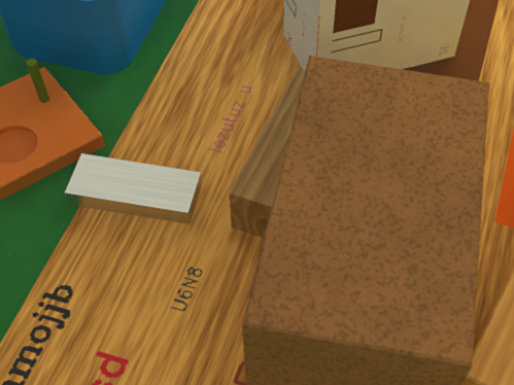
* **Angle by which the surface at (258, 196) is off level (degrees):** 2°
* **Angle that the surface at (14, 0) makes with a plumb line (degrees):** 0°
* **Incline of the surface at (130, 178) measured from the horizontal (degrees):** 0°
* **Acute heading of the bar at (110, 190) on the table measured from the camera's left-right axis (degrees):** 12°
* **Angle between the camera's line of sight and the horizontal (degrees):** 53°
